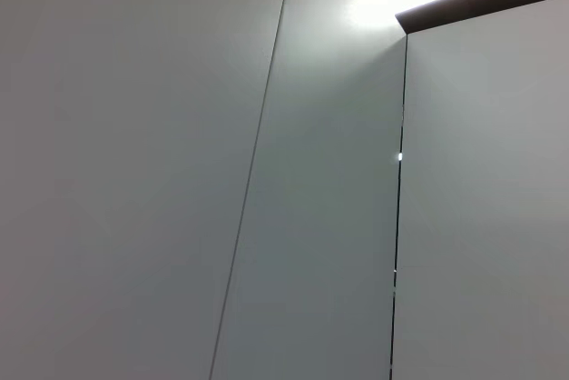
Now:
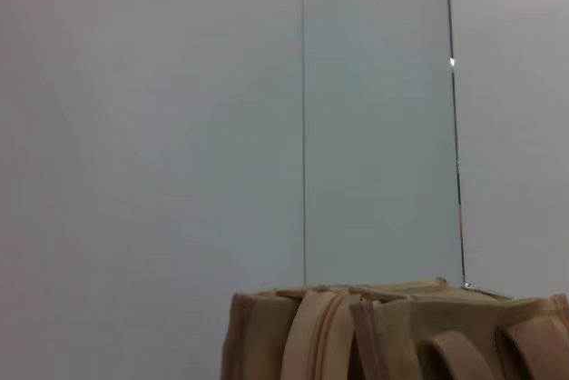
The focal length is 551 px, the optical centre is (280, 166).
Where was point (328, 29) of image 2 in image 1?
[275, 195]
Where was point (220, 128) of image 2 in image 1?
[107, 295]
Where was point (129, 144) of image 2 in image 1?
out of view
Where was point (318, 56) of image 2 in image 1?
[257, 223]
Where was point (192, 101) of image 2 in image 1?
[78, 249]
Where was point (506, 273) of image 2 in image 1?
out of view
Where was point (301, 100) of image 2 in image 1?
[227, 274]
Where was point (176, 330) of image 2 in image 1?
out of view
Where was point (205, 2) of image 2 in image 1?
[133, 125]
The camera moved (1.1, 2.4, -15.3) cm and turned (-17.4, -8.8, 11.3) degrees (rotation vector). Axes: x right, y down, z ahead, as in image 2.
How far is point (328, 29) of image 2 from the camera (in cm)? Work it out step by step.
Match in image 1: (275, 195)
Lens distortion: small
Without the rotation = (275, 195) rotated by (17.4, 8.8, -11.3) degrees = (350, 17)
Shift in x = 350 − 328 = 22 px
Pixels from centre = 350 − 280 = 70 px
Depth = (focal length × move right − pixels from centre × move ahead) ÷ shift = (551 × 1.1 − 70 × (-15.3)) ÷ 22 = (606.1 − (-1071)) ÷ 22 = 1677.1 ÷ 22 = 76.2 cm
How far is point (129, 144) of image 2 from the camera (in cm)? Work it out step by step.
Match in image 1: out of view, so can't triangulate
Depth ≈ 51.6 cm
